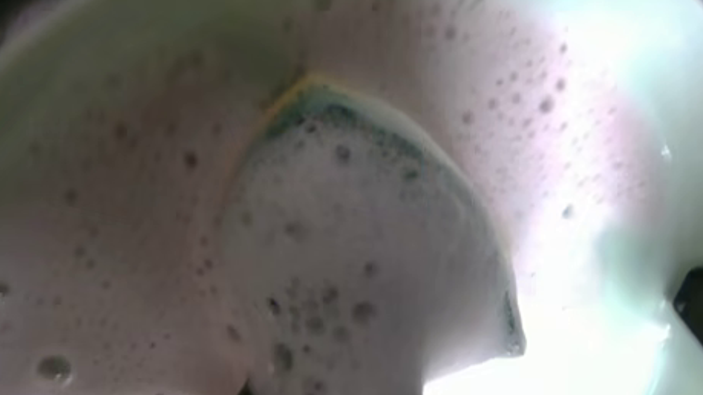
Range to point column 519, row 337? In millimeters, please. Seen from the camera, point column 519, row 337 lies at a depth of 120 millimeters.
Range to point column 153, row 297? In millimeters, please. Seen from the camera, point column 153, row 297 lies at a depth of 89 millimeters.
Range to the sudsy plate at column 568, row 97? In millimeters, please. Seen from the camera, the sudsy plate at column 568, row 97 lies at a depth of 109 millimeters.
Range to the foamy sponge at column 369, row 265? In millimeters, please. Seen from the camera, the foamy sponge at column 369, row 265 lies at a depth of 83 millimeters.
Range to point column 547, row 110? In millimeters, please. Seen from the camera, point column 547, row 110 lies at a depth of 108 millimeters.
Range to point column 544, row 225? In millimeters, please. Seen from the camera, point column 544, row 225 lies at a depth of 117 millimeters.
